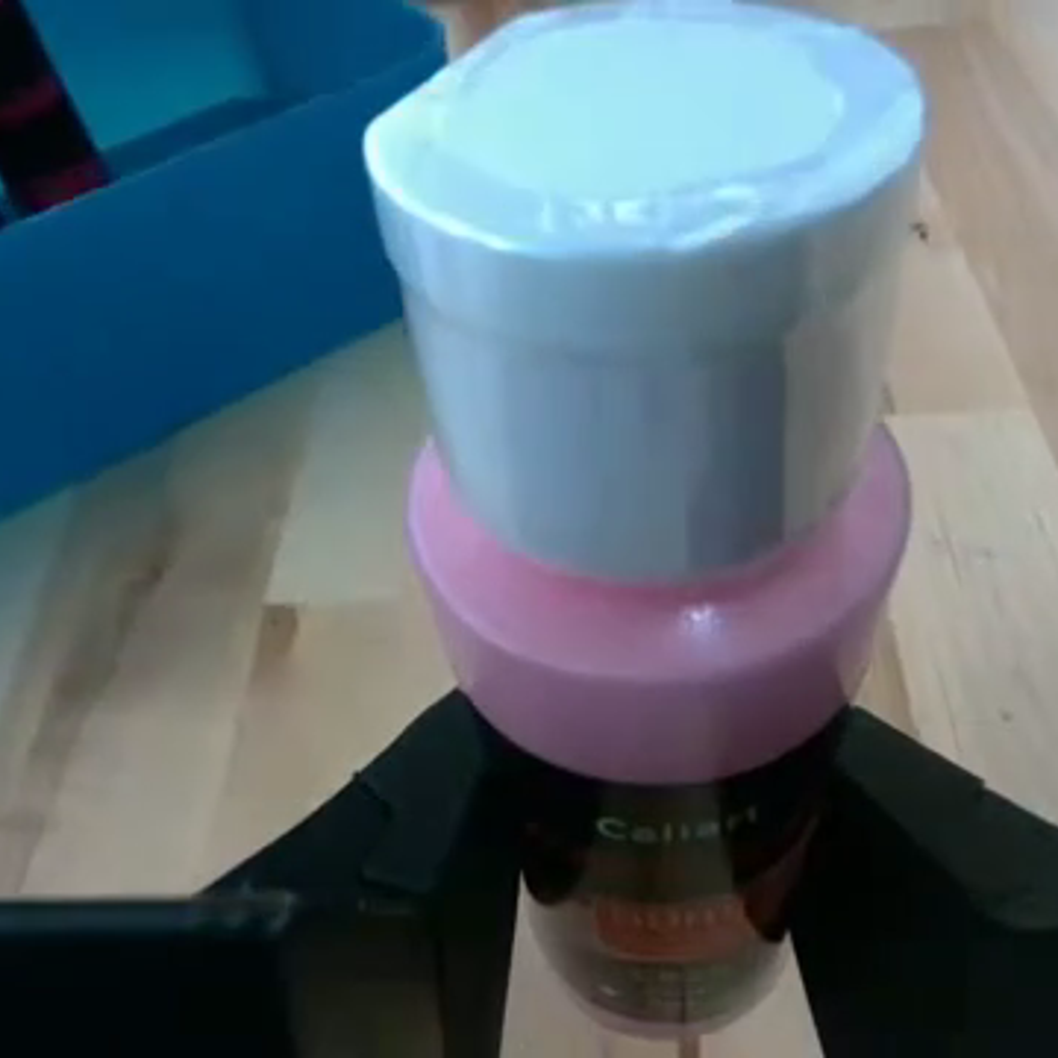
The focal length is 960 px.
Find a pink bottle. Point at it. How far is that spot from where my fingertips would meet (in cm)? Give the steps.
Where the fingertips would meet: at (640, 704), depth ≈ 11.0 cm
Pink bottle: at (645, 171), depth ≈ 3.9 cm
Forward = object depth - fingertip depth = 3.9 - 11.0 = -7.1 cm
Right of the fingertips ≈ -0.6 cm
Down from the fingertips ≈ -3.4 cm
Straight-line distance = √(forward² + right² + down²) = √((-7.1)² + (-0.6)² + (-3.4)²) = 7.9 cm
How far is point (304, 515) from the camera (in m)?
0.224
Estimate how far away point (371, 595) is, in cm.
20.7
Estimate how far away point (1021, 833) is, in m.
0.067
